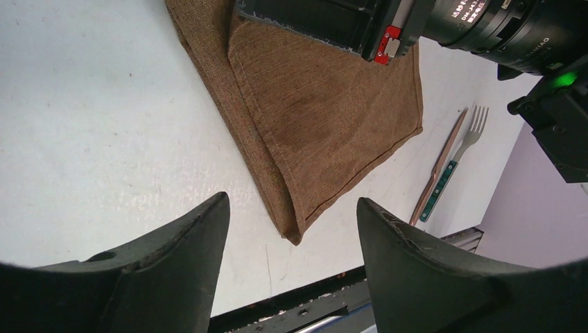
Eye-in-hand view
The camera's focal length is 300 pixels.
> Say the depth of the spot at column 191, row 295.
0.096m.
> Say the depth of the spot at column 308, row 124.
0.270m.
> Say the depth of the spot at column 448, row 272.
0.061m.
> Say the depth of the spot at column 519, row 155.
0.737m.
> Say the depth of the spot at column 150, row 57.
0.181m.
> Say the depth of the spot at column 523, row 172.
0.735m.
